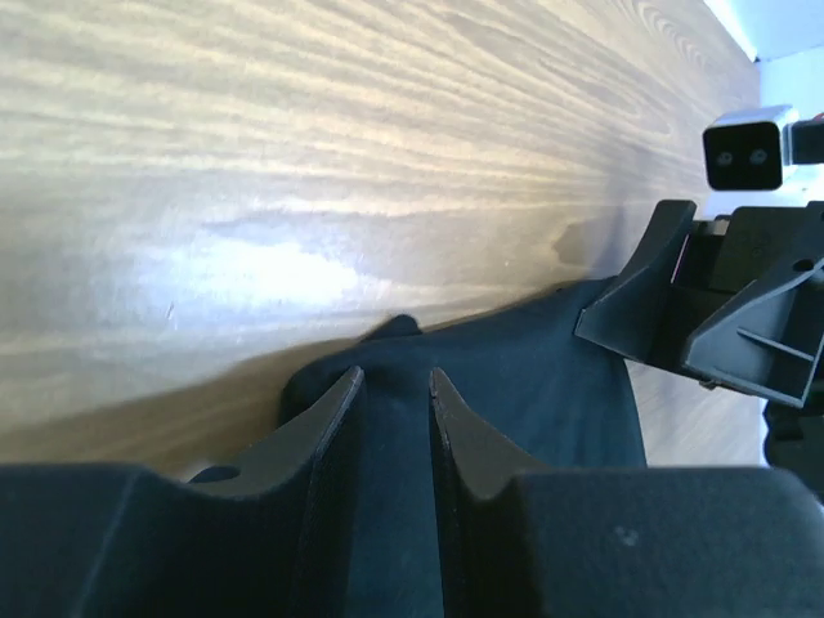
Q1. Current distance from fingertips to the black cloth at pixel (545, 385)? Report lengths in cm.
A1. 12.5 cm.

